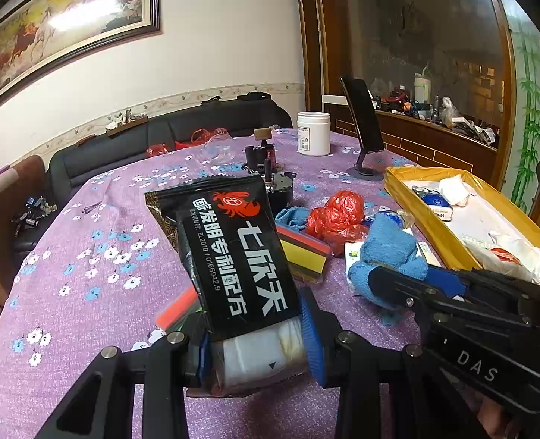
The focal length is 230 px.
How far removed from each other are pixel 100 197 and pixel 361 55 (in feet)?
5.76

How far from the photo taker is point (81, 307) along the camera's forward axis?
0.576ft

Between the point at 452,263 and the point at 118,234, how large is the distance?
44.5 centimetres

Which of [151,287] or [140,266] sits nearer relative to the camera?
[151,287]

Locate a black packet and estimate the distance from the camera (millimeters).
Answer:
(232, 258), 98 millimeters

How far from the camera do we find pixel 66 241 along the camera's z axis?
0.922 feet

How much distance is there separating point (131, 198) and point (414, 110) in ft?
4.22

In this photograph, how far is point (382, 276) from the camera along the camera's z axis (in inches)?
5.03

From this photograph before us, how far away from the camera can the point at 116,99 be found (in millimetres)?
1244

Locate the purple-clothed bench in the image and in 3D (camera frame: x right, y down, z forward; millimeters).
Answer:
[87, 266], at (-246, 59, 233)

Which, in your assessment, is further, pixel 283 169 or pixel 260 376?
pixel 283 169

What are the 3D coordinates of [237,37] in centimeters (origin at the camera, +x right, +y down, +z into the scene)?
(-24.3, -148.1, 141.1)

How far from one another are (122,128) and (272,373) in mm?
1629

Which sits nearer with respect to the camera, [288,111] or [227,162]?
[227,162]

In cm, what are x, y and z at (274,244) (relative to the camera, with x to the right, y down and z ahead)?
(0.2, 1.2, 11.3)

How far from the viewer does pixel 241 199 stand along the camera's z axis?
123mm

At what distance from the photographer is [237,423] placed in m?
0.10

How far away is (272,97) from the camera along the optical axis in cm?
179.6

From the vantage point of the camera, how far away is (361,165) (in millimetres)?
466
